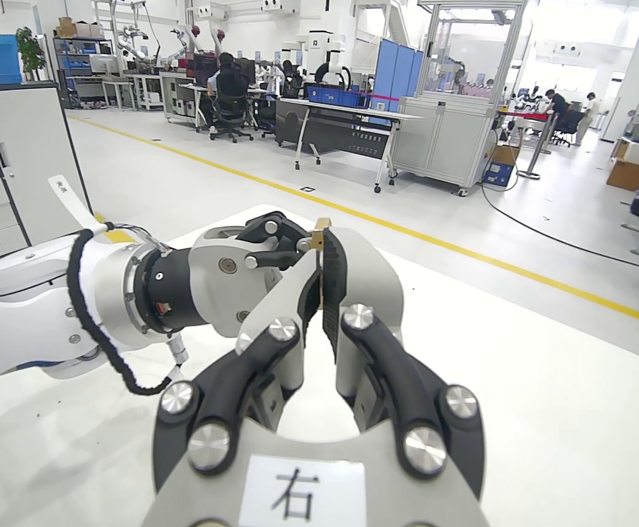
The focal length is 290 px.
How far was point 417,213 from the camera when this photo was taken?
2.517m

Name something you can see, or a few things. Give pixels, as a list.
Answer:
- thin brass key (318, 240)

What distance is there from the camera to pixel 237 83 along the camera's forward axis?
12.709ft

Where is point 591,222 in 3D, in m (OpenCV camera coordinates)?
(2.521, -0.378, 2.597)

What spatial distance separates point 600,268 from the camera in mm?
1934

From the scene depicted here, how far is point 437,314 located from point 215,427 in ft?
1.421

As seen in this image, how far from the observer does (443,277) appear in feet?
1.719

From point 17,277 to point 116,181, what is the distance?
3.193 metres

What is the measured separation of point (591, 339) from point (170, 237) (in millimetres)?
2091

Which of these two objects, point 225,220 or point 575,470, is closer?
point 575,470

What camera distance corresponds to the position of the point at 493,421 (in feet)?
1.038

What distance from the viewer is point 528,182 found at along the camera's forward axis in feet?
11.415

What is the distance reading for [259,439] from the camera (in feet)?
0.222

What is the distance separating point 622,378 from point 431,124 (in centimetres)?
299.5

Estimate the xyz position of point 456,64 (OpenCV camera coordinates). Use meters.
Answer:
(1.318, -1.902, 2.599)

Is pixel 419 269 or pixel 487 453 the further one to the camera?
pixel 419 269

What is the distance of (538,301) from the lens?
163.5 cm

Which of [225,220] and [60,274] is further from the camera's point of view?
[225,220]
